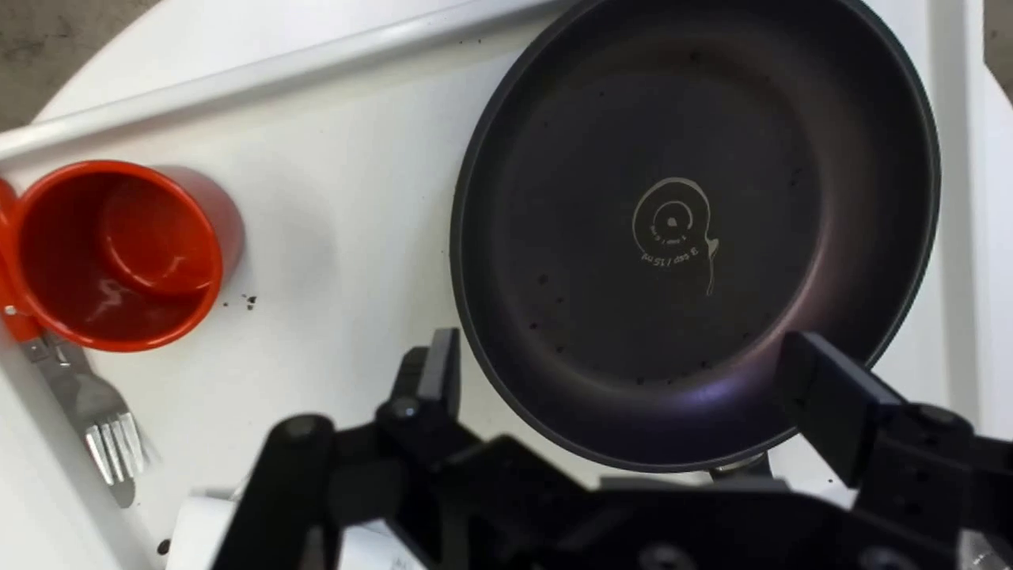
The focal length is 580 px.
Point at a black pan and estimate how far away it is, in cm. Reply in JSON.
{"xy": [673, 317], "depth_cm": 40.9}
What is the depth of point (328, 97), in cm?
34.4
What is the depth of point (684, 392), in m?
0.425
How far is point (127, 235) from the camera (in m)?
0.335
